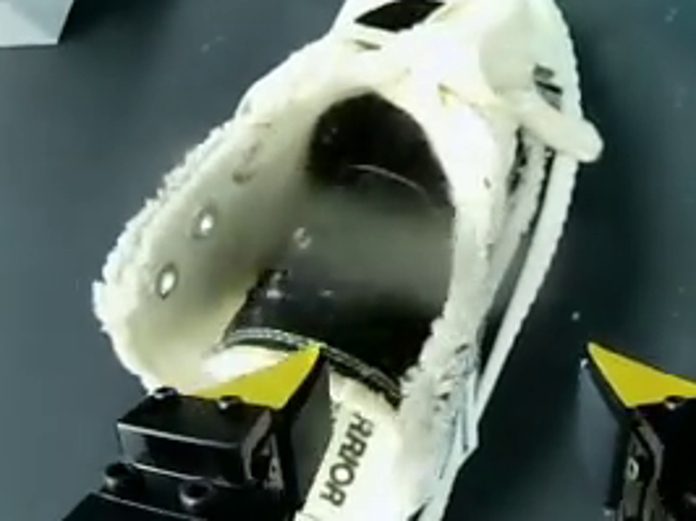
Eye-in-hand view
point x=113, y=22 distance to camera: 10.4 in.
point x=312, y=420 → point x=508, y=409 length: 4.6 in.
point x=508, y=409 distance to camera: 7.6 in.
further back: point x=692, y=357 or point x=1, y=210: Point x=1, y=210.
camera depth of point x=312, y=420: 4.0 in.
